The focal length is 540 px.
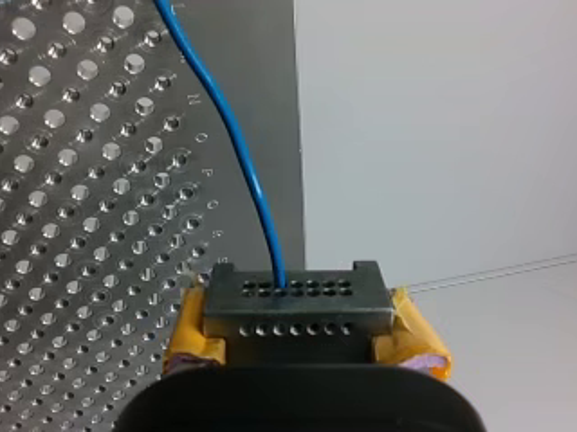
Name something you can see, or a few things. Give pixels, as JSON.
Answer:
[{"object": "blue cable", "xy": [251, 180]}]

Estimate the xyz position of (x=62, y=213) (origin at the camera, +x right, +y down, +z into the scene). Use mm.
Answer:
(-114, -1, 275)

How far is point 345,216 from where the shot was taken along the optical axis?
3.794ft

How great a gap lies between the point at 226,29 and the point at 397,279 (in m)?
1.138

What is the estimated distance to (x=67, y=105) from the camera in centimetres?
24.4

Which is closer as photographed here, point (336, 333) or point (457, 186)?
point (336, 333)

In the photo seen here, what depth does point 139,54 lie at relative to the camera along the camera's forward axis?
238 millimetres

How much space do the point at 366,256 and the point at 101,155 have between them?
1030 mm

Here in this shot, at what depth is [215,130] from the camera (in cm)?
26.5

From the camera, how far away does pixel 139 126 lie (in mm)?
257

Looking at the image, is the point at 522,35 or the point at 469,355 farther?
the point at 469,355

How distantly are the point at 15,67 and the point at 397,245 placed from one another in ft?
3.563

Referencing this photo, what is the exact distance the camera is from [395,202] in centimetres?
116.3

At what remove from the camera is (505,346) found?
1.176 metres

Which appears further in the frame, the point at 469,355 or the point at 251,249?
the point at 469,355

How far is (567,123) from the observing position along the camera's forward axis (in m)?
1.145

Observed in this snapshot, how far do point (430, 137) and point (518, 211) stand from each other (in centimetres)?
34.0

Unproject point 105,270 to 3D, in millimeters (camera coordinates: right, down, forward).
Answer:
(-101, 31, 300)
